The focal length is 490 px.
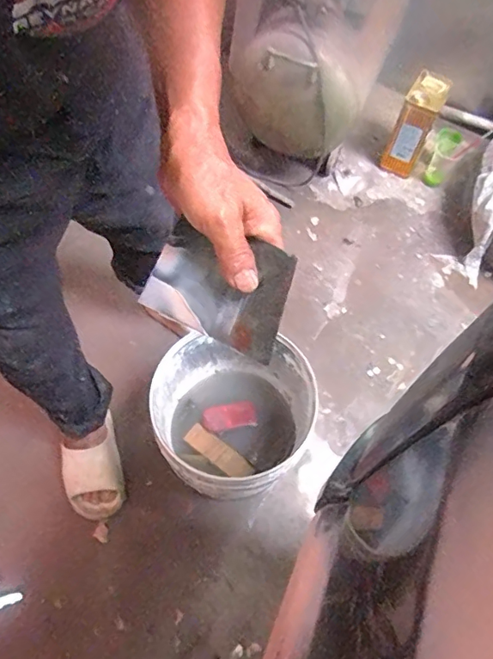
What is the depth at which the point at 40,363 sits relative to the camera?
753 mm

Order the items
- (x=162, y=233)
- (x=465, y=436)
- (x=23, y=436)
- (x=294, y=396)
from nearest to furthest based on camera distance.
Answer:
1. (x=465, y=436)
2. (x=162, y=233)
3. (x=294, y=396)
4. (x=23, y=436)

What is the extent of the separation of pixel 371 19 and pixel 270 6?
0.248 m

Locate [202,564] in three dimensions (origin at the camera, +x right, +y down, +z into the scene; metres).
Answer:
(-0.094, 0.497, 1.032)

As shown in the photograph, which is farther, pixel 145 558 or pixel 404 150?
pixel 404 150

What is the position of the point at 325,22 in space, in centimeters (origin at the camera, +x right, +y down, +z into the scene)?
(17.8, -68.5, 109.2)

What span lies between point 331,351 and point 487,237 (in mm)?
543

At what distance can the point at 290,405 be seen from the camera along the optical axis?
1035 millimetres

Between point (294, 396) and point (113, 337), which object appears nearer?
point (294, 396)

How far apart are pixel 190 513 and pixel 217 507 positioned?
63mm

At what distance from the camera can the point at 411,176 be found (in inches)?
59.99

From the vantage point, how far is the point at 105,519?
101.7 centimetres

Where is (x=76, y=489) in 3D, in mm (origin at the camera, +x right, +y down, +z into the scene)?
(-357, 336, 1028)

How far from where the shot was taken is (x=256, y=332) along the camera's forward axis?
0.384 meters

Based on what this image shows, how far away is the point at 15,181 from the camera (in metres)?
0.538

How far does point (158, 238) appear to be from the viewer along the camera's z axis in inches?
32.92

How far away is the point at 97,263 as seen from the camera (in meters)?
1.279

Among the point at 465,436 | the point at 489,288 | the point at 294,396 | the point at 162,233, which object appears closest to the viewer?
the point at 465,436

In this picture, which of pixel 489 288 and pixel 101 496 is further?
pixel 489 288

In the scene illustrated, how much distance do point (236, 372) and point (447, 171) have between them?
0.951 meters

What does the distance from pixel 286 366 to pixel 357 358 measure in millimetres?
360

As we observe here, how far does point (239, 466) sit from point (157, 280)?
65.5 centimetres

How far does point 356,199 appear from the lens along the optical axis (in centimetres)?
149.8
